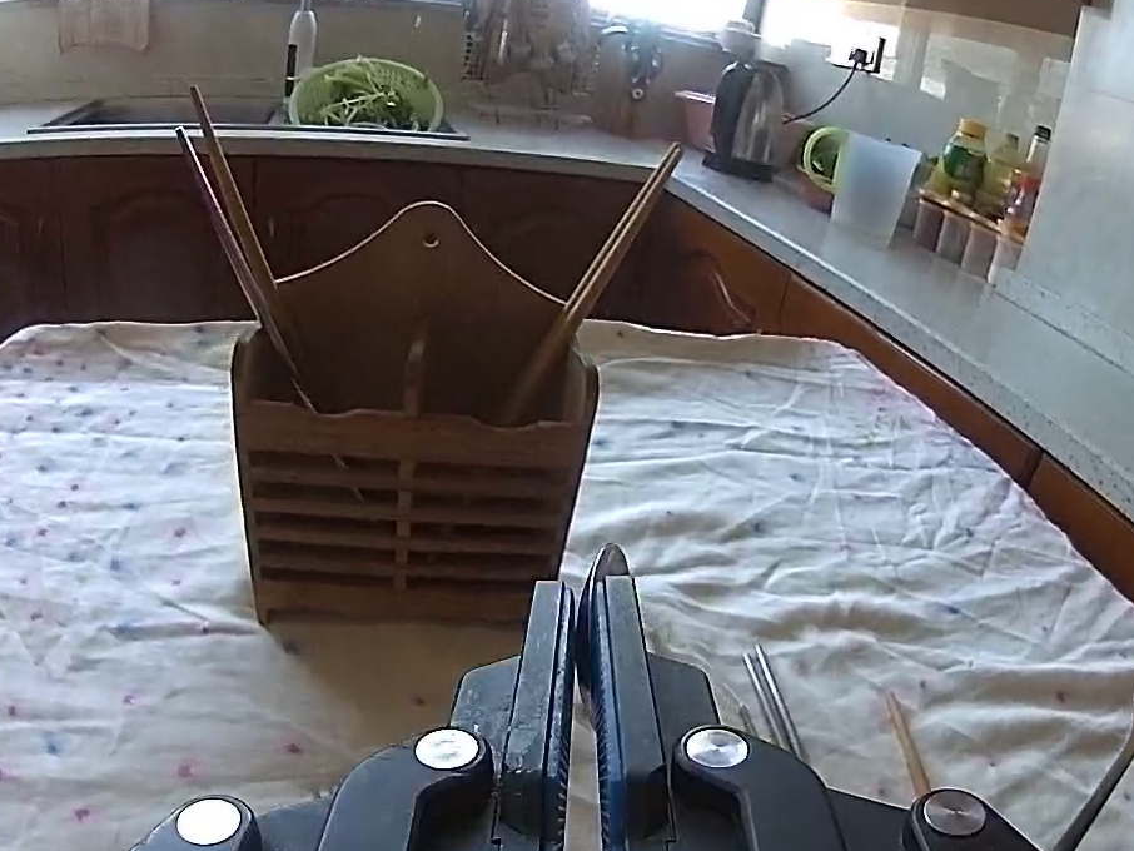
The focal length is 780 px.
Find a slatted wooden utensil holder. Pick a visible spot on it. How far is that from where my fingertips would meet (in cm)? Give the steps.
Where the fingertips would meet: at (571, 604), depth ≈ 13.1 cm
Slatted wooden utensil holder: at (412, 491), depth ≈ 31.7 cm
Forward = object depth - fingertip depth = 31.7 - 13.1 = 18.6 cm
Right of the fingertips ≈ -6.7 cm
Down from the fingertips ≈ 0.2 cm
Total distance = √(forward² + right² + down²) = √(18.6² + (-6.7)² + 0.2²) = 19.8 cm
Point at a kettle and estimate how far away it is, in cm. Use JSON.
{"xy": [750, 122], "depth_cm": 142.2}
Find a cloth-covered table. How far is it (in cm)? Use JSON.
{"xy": [863, 484], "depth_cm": 54.5}
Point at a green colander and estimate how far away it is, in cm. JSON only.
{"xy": [368, 96], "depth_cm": 140.0}
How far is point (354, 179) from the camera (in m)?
1.220
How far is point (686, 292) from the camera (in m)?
1.293
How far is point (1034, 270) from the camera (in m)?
0.953
